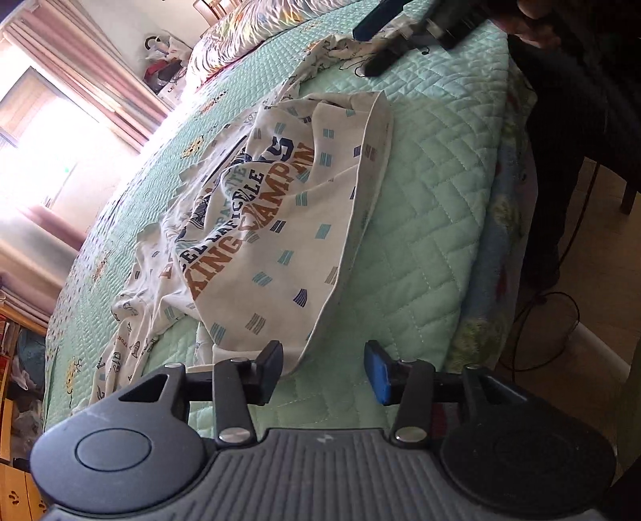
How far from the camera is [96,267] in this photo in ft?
2.241

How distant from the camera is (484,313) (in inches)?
5.99

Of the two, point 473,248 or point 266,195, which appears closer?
point 473,248

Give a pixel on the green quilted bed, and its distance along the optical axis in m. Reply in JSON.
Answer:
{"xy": [433, 168], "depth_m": 0.185}

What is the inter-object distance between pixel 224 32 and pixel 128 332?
1.541 metres

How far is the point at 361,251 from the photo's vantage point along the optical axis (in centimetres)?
18.4

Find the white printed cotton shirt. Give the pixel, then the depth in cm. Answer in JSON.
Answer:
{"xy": [281, 225], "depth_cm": 22.5}

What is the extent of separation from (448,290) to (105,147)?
2730 millimetres

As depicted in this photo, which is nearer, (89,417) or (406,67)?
(89,417)

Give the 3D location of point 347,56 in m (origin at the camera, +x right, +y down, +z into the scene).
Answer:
(0.033, -0.322, 0.350)

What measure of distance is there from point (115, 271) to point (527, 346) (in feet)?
2.941

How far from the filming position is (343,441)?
6.2 cm

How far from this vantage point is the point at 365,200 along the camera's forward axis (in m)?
0.195

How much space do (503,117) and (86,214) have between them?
2.632 m

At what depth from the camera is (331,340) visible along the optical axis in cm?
16.7

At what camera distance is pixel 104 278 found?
1.796 ft

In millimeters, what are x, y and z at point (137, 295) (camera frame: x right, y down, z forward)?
(-243, 23, 335)

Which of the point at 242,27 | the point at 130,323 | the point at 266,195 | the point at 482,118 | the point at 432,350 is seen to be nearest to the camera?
the point at 432,350

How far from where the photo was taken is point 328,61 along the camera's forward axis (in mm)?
373
